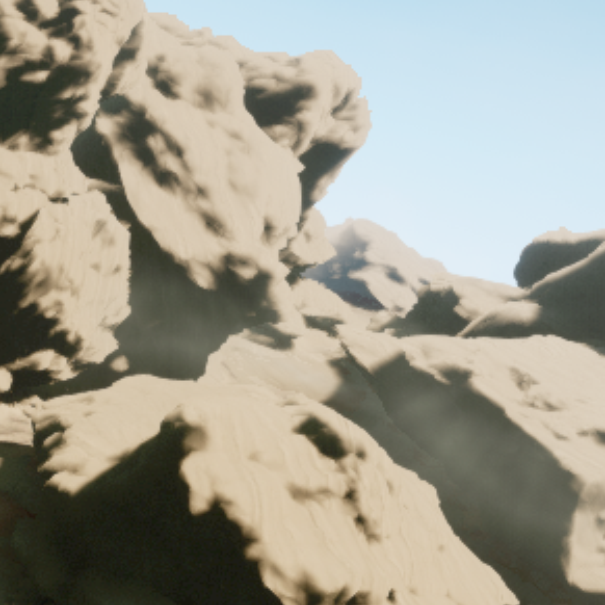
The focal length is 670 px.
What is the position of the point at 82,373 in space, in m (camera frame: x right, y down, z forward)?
(-22.87, 7.07, 67.43)

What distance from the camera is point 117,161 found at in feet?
235

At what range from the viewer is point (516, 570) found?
194 feet

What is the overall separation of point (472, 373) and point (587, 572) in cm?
1920

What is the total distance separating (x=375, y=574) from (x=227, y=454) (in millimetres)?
8881

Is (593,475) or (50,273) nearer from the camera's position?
(50,273)

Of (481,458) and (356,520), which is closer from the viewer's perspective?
(356,520)

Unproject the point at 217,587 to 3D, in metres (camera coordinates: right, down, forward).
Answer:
(-4.64, 14.00, 35.85)

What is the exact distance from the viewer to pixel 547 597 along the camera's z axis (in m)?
56.6

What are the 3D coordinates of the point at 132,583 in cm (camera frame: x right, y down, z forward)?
(-865, 1352, 3422)

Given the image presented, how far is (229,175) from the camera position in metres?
76.4

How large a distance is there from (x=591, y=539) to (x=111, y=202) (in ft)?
170

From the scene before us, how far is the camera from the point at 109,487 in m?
35.2

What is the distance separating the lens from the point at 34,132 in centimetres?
5166

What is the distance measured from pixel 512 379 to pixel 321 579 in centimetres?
4333

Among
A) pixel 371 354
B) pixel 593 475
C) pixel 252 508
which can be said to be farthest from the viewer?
pixel 371 354

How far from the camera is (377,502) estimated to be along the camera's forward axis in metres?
37.5

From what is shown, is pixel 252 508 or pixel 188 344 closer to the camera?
pixel 252 508

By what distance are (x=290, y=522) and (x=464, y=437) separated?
123 feet

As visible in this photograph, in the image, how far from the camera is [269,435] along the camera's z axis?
118ft

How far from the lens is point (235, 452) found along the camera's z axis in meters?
34.2

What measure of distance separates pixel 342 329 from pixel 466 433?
1955 cm

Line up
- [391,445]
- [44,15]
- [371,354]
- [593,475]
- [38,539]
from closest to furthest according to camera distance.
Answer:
[38,539] < [44,15] < [593,475] < [371,354] < [391,445]
